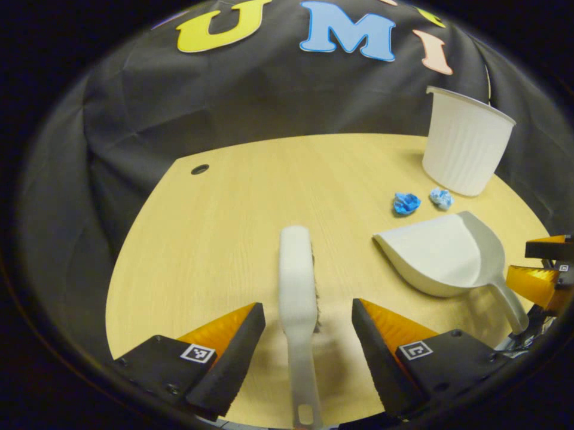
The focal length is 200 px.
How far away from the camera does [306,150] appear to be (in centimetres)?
52.9

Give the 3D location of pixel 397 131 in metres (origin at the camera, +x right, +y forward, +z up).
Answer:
(0.429, 0.600, 0.386)

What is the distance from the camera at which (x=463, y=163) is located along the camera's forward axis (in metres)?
0.269

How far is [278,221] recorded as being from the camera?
32.8 centimetres

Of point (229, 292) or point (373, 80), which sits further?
point (373, 80)

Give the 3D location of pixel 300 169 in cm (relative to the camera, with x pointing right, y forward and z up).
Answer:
(3.1, 44.8, 12.4)

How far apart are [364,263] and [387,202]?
0.164m

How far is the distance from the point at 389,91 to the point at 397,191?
0.465 metres

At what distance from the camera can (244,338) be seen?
0.307 feet

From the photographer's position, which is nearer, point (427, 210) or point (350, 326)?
point (350, 326)

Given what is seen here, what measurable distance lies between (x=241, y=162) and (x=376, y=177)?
363 millimetres

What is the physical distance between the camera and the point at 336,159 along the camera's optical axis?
47.5cm

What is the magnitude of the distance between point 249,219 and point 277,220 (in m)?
0.052

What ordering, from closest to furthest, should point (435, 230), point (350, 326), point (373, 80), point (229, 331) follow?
point (229, 331), point (350, 326), point (435, 230), point (373, 80)

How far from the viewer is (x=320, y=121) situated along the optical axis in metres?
0.556

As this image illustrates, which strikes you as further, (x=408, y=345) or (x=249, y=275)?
(x=249, y=275)

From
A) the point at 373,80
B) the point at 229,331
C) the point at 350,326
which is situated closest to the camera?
the point at 229,331

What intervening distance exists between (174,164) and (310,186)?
514 mm

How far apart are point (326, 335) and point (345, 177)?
35.8 cm

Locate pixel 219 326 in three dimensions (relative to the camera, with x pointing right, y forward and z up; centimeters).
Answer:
(-4.7, 10.0, -8.3)

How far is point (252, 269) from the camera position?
262mm

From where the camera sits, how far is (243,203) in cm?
37.3

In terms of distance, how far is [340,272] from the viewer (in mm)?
242
